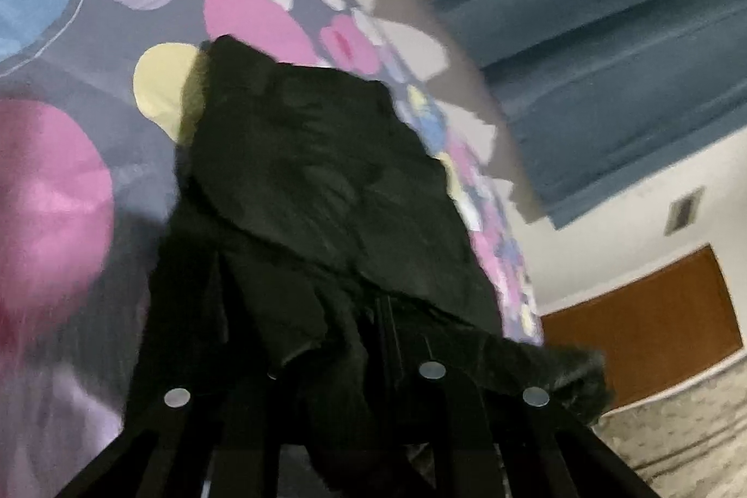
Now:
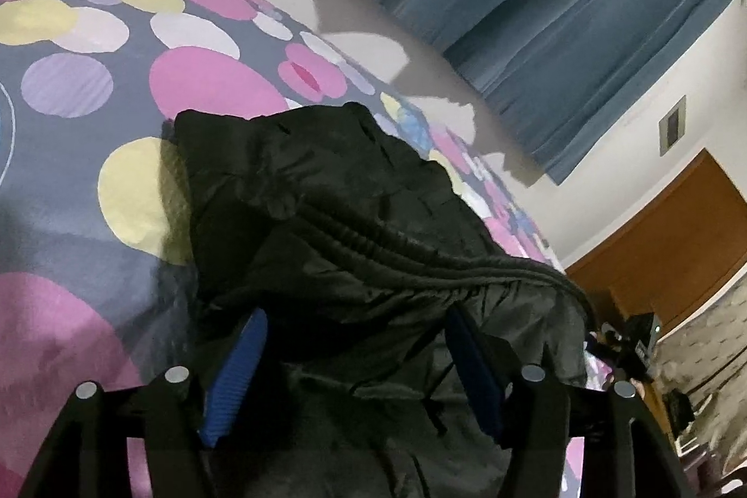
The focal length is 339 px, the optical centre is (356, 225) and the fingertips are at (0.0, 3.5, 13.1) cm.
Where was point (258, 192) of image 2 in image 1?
[263, 113]
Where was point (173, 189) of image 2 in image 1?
[196, 90]
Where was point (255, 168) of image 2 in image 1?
[268, 97]
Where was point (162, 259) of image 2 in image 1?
[167, 135]
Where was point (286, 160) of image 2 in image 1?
[296, 101]
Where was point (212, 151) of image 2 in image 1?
[237, 73]
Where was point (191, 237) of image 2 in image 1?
[196, 127]
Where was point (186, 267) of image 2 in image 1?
[183, 148]
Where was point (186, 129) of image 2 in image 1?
[222, 50]
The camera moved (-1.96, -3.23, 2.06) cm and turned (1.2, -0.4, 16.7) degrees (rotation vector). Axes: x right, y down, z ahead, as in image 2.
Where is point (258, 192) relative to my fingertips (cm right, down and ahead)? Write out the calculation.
In image 1: (263, 113)
Lens distortion: too large to triangulate
Estimated depth ~ 17.8 cm
Right of the camera ~ -5.4 cm
Down from the camera ~ -1.8 cm
Offset = (right, down, depth) - fingertips = (-5.4, -1.8, 17.8) - (0.0, 3.5, 13.1) = (-5.4, -5.3, 4.7) cm
Between the fingers? no
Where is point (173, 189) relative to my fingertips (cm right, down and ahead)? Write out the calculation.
In image 1: (196, 90)
Lens distortion: too large to triangulate
Estimated depth ~ 18.3 cm
Right of the camera ~ -11.1 cm
Down from the camera ~ -2.2 cm
Offset = (right, down, depth) - fingertips = (-11.1, -2.2, 18.3) - (0.0, 3.5, 13.1) = (-11.1, -5.7, 5.2) cm
Between the fingers? no
